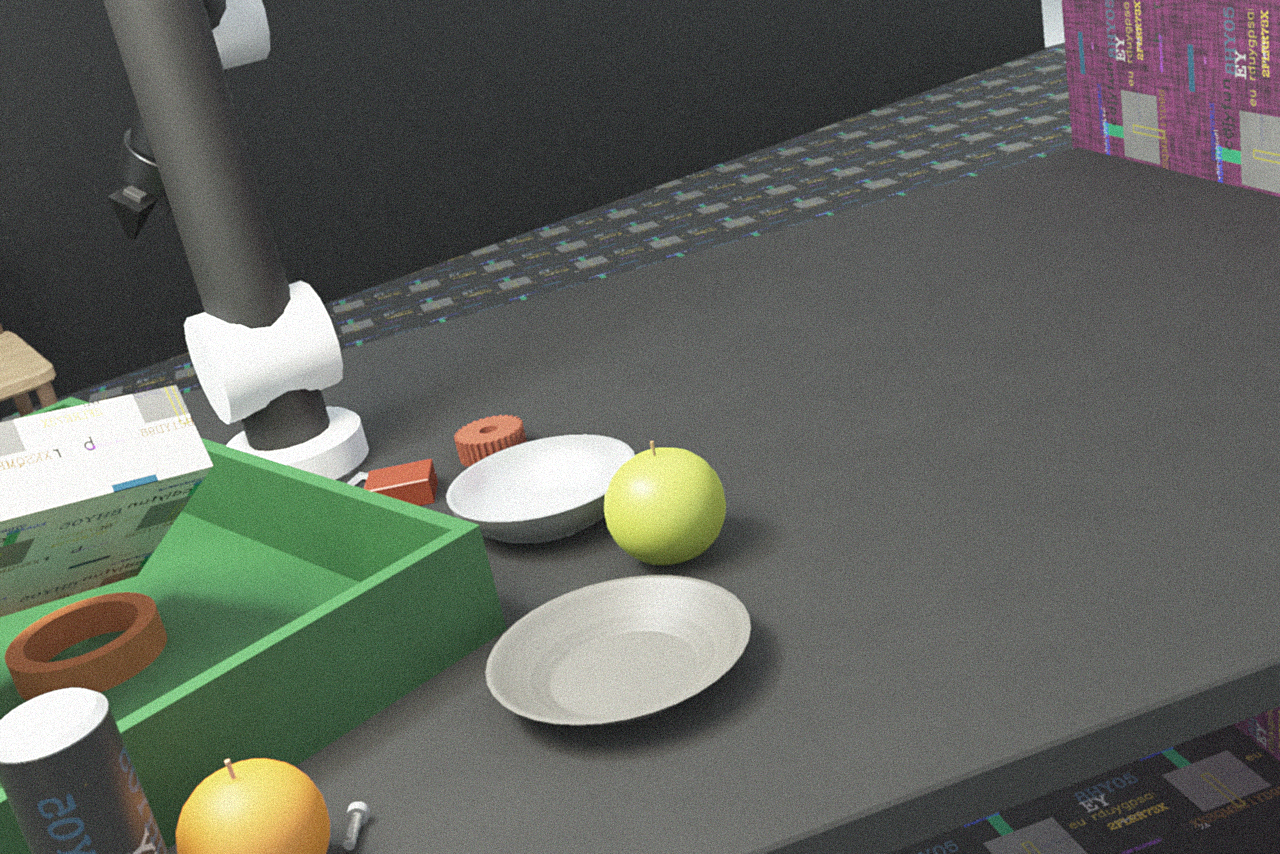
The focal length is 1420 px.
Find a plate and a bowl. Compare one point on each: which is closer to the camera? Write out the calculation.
Plate: at (618, 650), depth ≈ 84.2 cm
Bowl: at (539, 488), depth ≈ 107.0 cm
Depths: 84.2 < 107.0
Closer to the camera: plate
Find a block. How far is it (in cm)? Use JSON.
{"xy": [406, 482], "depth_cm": 109.5}
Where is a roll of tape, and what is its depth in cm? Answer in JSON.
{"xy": [78, 629], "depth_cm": 99.0}
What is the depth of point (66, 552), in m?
0.875
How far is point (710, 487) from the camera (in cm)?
90.9
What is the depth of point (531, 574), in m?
0.961
